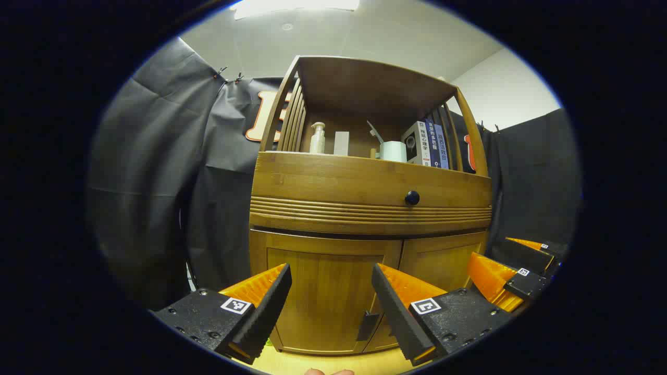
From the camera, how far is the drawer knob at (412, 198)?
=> I'd estimate 0.261 metres.
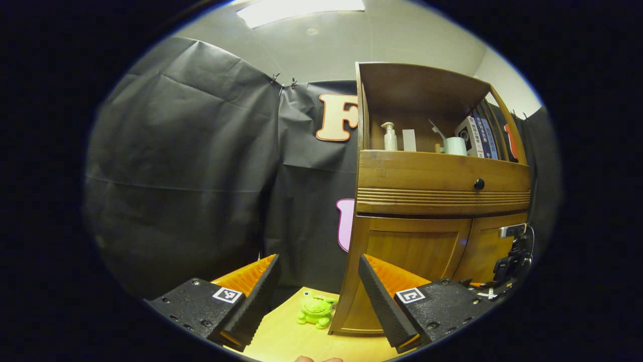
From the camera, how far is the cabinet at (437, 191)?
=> I'd estimate 0.266 metres.
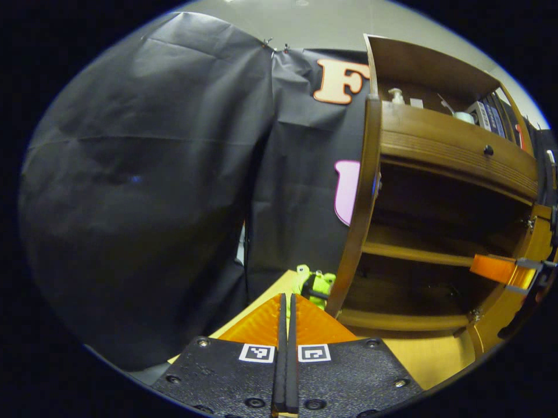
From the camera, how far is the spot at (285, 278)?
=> I'd estimate 0.852 metres.
